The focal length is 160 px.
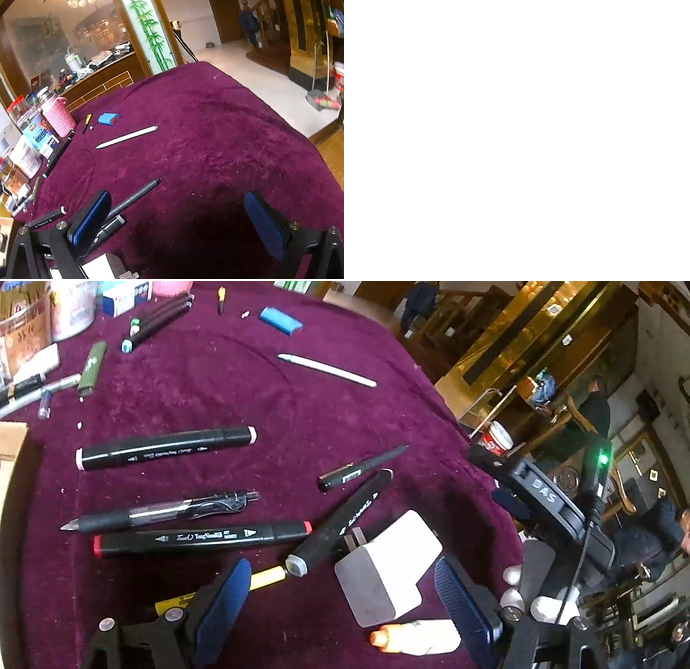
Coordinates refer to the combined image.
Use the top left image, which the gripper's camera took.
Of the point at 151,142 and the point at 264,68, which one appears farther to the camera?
the point at 264,68

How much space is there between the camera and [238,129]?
0.729 feet

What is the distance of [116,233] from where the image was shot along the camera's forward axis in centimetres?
16.5

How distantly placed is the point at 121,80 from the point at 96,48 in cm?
38.9

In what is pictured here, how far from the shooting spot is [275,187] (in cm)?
13.9

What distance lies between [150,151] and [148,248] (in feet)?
0.507

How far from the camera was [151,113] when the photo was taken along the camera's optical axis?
1.175ft

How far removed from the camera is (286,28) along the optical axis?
71.57 inches

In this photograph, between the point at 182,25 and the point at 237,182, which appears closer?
the point at 237,182

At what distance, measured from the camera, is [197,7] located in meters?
3.181

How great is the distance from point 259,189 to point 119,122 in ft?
1.096

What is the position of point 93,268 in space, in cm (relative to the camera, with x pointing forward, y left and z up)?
(10.8, 8.2, -13.0)

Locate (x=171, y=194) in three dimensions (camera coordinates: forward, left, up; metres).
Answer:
(0.185, 0.001, -0.066)

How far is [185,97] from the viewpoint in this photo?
0.356 metres

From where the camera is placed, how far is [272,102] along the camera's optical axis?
138.2 centimetres

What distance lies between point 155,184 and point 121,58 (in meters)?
1.075

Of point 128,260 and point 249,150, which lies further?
point 249,150

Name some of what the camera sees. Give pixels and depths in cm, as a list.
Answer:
- pink knitted holder (59, 117): 42.5 cm
- black pen (133, 199): 19.3 cm
- blue case (109, 118): 38.7 cm
- white stylus (126, 137): 31.0 cm
